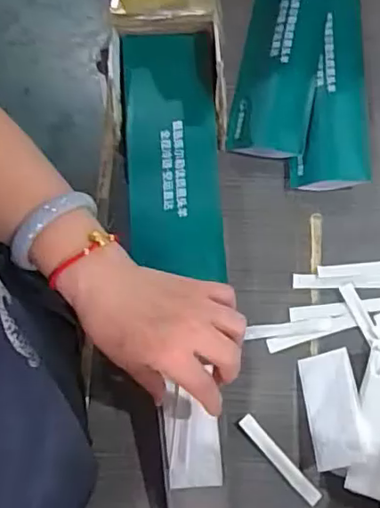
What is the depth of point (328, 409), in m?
0.467
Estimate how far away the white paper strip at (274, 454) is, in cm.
47.8
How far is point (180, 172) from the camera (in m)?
0.490
